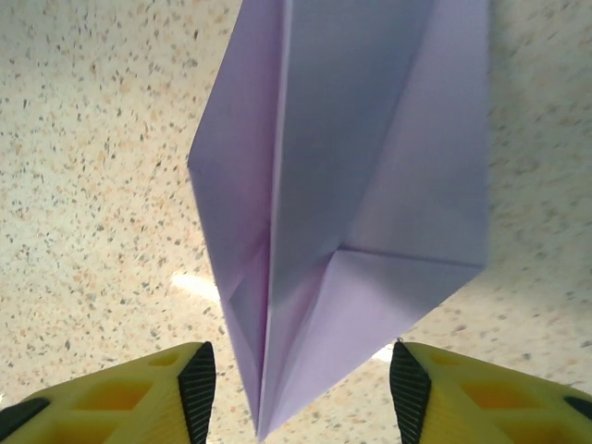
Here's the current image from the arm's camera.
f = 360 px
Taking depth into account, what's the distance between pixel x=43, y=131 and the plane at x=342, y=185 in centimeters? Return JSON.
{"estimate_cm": 16.1}
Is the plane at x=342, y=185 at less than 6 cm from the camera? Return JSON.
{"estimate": false}
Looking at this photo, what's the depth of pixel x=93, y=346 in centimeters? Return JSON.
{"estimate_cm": 19.6}
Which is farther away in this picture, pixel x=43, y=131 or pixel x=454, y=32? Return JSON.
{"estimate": "pixel x=43, y=131"}
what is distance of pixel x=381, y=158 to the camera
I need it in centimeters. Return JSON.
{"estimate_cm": 13.7}
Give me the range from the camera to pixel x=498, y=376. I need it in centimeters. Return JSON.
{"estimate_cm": 7.0}
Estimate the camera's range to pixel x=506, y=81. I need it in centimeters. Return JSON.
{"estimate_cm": 12.9}
